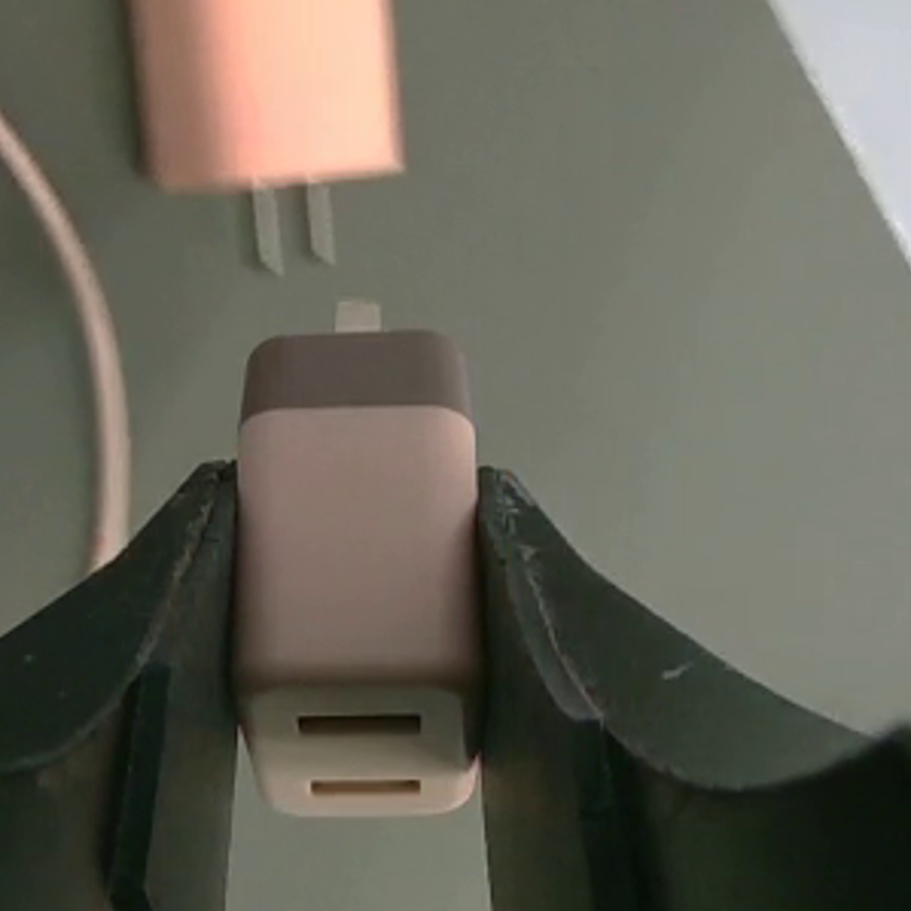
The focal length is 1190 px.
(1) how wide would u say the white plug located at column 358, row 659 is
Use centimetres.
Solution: about 2.4 cm
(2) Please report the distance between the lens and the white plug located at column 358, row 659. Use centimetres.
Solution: about 11.6 cm
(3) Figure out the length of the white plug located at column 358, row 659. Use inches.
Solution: about 2.1 in
